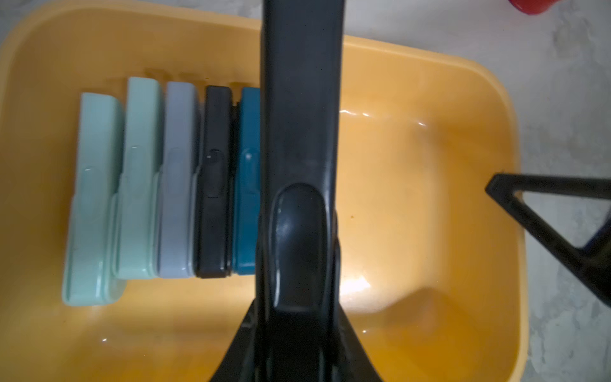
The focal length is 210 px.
point (x=228, y=293) observed depth ... 18.8 cm
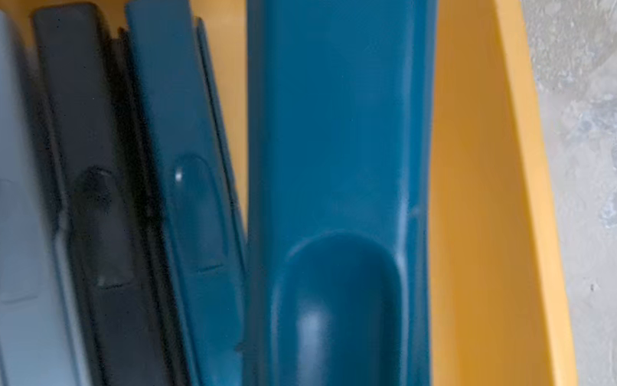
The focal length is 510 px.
the teal pruning plier near (x=341, y=93) observed depth ... 5.7 cm
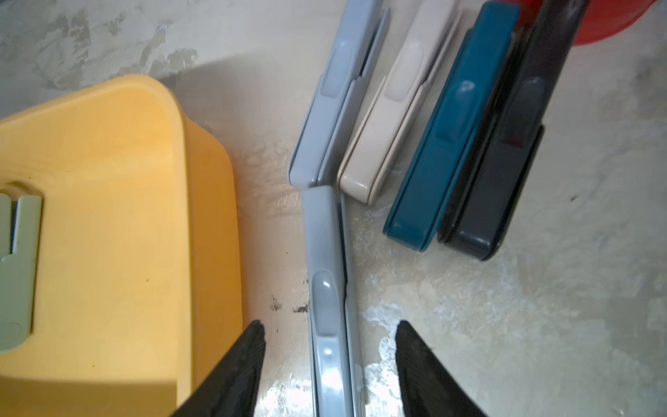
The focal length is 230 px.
point (x=189, y=271) observed depth ... 12.4 cm
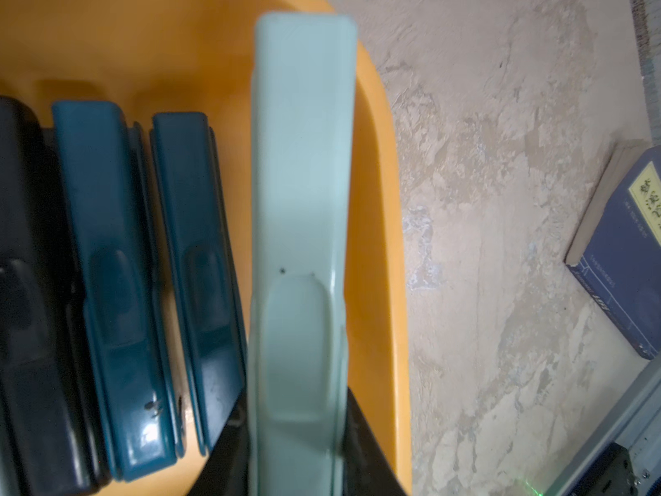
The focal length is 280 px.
the pale green pliers near (x=303, y=172) observed depth ... 6.6 cm
